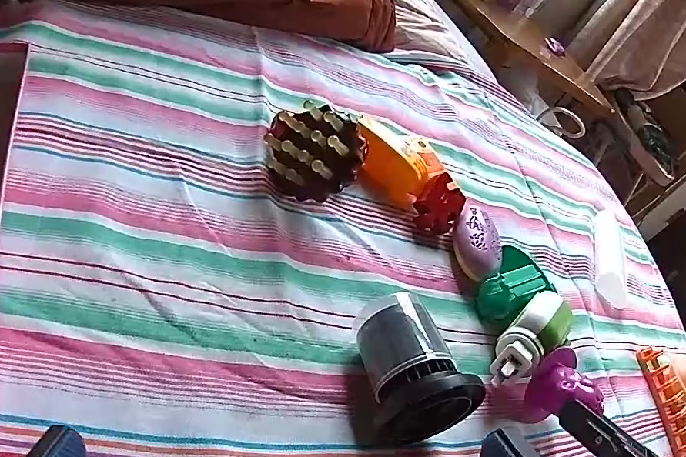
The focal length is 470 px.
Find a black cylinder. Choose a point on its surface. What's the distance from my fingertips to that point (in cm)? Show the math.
Where the fingertips would meet: pixel (280, 413), depth ~ 13.1 cm
Black cylinder: pixel (413, 368), depth ~ 20.9 cm
Ahead = object depth - fingertip depth = 20.9 - 13.1 = 7.8 cm
Right of the fingertips ~ 6.1 cm
Down from the fingertips ~ 0.1 cm
Straight-line distance = sqrt(ahead**2 + right**2 + down**2) = sqrt(7.8**2 + 6.1**2 + 0.1**2) = 9.9 cm
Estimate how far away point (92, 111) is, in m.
0.27
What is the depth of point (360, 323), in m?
0.27
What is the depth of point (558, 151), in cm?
60.1
